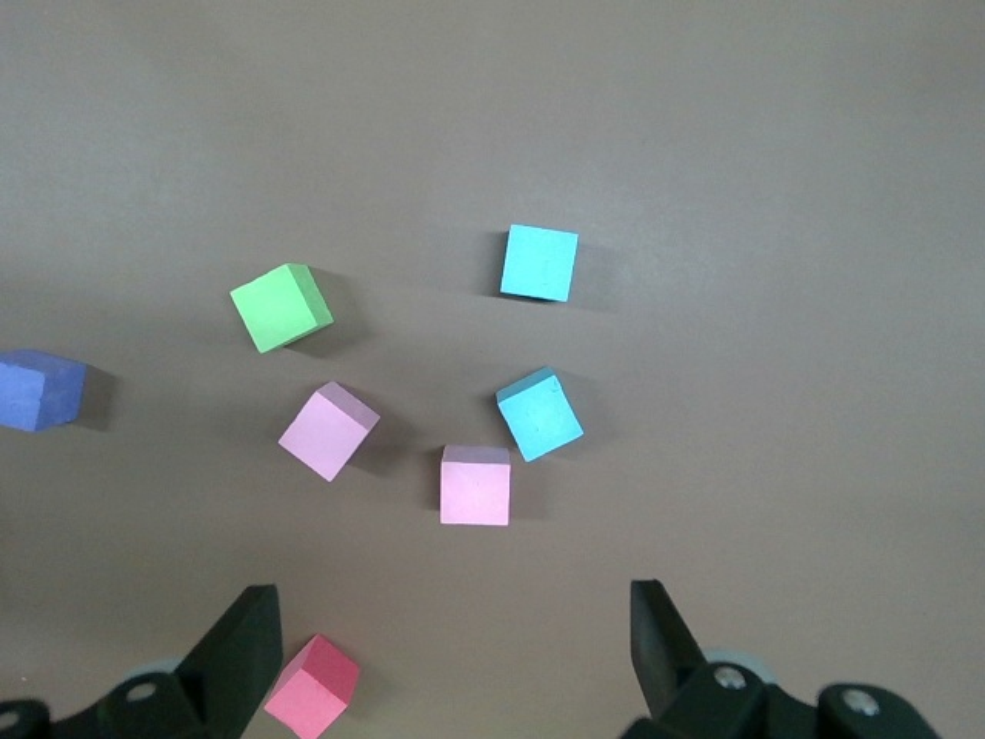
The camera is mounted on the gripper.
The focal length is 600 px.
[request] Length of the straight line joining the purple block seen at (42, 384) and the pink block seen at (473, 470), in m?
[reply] 0.397 meters.
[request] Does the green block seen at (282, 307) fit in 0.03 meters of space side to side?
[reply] No.
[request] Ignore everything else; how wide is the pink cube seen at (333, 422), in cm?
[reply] 5.9 centimeters.
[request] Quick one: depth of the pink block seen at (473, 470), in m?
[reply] 0.543 meters.
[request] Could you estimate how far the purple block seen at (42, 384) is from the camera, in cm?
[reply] 53.2 centimeters.
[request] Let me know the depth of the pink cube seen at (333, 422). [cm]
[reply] 53.3 centimeters.
